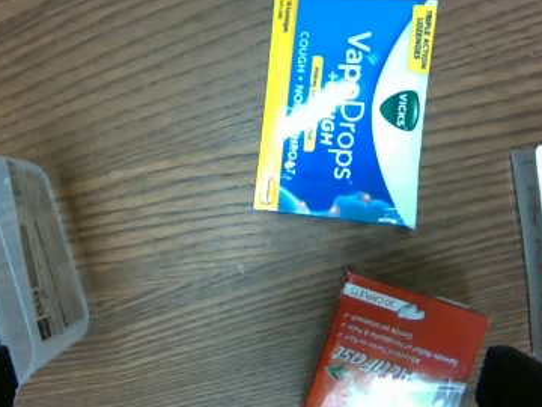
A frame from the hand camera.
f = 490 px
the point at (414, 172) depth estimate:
24.0 cm
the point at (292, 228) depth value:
27.5 cm
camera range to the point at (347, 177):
24.3 cm
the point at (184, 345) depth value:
28.2 cm
